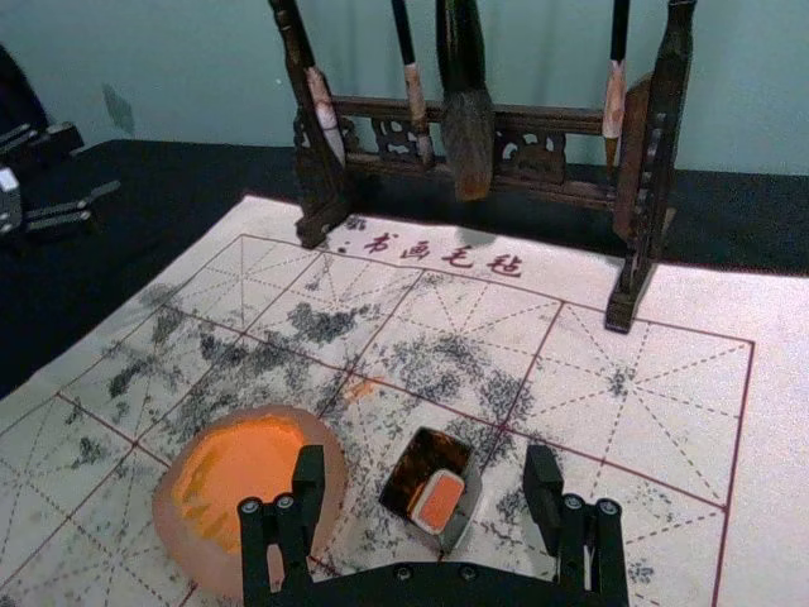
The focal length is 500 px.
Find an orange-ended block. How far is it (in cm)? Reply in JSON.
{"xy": [439, 500], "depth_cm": 16.6}
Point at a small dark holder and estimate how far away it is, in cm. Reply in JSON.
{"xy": [425, 462], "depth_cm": 20.4}
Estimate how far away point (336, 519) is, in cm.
24.1
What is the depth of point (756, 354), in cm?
25.3
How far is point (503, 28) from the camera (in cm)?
38.0
